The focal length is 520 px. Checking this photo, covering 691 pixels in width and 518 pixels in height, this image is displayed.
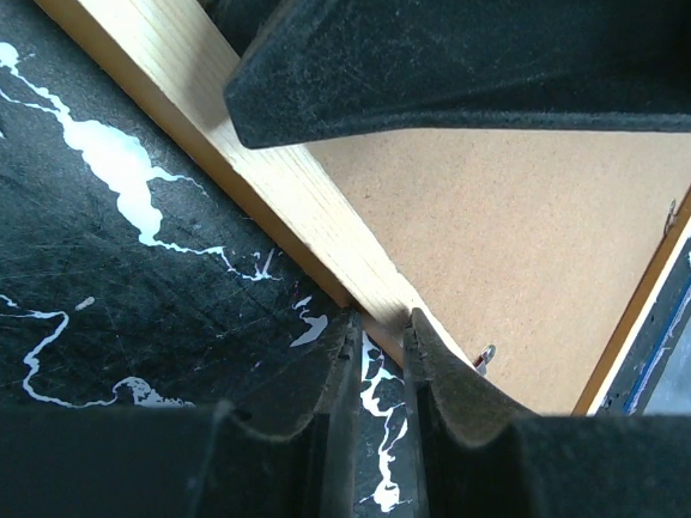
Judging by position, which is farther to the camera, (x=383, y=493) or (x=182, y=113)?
(x=383, y=493)

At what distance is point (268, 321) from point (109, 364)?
4.0cm

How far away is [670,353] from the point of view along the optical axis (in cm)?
47.3

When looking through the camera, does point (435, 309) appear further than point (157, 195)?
Yes

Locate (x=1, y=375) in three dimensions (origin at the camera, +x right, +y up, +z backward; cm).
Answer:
(-6.5, -2.2, -10.3)

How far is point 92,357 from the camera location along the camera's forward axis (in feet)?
0.372

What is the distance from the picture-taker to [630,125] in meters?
0.079

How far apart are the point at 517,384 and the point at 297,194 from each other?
0.566 feet

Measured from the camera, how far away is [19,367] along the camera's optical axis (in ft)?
0.343

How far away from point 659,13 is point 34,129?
0.346 feet

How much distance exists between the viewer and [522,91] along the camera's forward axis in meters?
0.081

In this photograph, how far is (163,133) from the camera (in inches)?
4.27

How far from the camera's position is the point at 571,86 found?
0.265 ft

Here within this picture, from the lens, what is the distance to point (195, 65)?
90mm

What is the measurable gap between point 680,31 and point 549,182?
13.0cm

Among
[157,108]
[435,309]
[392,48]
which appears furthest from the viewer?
[435,309]

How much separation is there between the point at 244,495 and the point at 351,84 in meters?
0.058

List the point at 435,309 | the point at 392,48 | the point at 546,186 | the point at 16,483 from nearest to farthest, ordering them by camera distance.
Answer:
the point at 16,483 → the point at 392,48 → the point at 435,309 → the point at 546,186

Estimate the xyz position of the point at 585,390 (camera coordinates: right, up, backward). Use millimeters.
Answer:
(146, -80, -303)

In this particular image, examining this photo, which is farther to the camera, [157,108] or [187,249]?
[187,249]

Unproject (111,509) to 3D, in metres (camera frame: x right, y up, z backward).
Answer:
(-0.013, -0.014, -0.031)

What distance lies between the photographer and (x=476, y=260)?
185 millimetres

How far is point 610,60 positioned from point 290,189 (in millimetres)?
64
